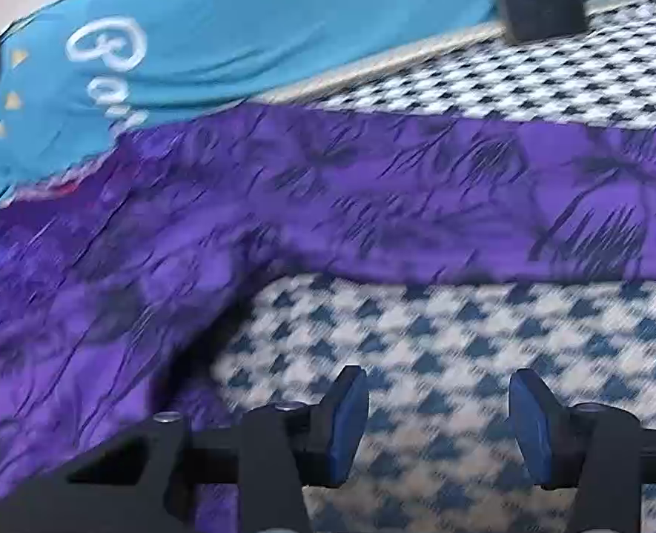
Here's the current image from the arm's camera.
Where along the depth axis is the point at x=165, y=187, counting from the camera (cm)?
41.3 cm or so.
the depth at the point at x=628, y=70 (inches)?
I'd say 13.4 in.
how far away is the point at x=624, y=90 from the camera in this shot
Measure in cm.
32.6 cm, roughly.
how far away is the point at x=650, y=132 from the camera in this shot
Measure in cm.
27.2 cm from the camera.
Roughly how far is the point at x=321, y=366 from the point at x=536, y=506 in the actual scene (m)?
Close to 0.121 m.
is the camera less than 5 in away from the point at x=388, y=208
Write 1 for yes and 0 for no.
0
